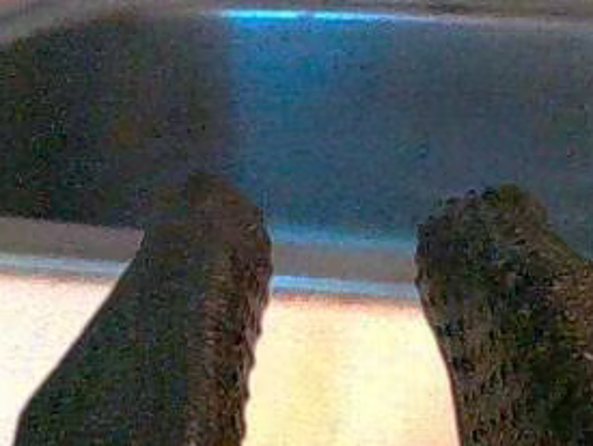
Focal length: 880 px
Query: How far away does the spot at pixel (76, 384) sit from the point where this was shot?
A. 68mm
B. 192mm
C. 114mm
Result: A. 68mm
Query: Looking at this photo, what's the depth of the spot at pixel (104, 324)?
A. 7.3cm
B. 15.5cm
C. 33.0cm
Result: A. 7.3cm
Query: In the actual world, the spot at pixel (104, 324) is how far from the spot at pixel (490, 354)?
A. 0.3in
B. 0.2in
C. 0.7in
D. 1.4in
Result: D. 1.4in
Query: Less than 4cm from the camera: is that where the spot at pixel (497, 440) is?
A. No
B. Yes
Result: A. No
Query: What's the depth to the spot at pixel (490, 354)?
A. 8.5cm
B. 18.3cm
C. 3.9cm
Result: A. 8.5cm
